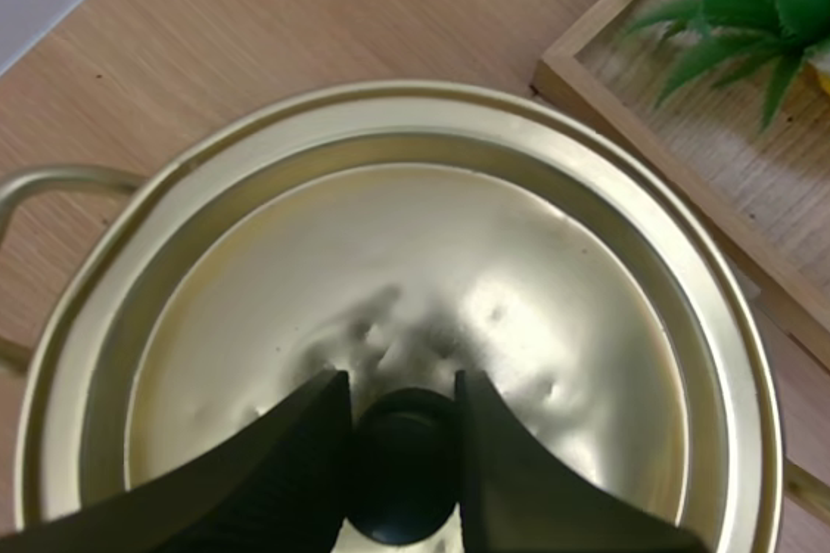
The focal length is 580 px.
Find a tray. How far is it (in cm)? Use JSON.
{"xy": [813, 204], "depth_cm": 20.0}
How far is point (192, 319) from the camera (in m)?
0.140
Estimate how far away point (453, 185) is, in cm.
14.2
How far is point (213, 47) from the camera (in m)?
0.218
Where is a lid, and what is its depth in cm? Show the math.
Position in the image: (392, 233)
Edge pixels: (70, 286), (764, 359)
Span in the image = sqrt((764 - 70)^2 + (359 - 286)^2) = 698 px
Real span ≈ 16.3 cm
Distance = focal length * real span / span in the image = 580 * 16.3 / 698 = 13.5 cm
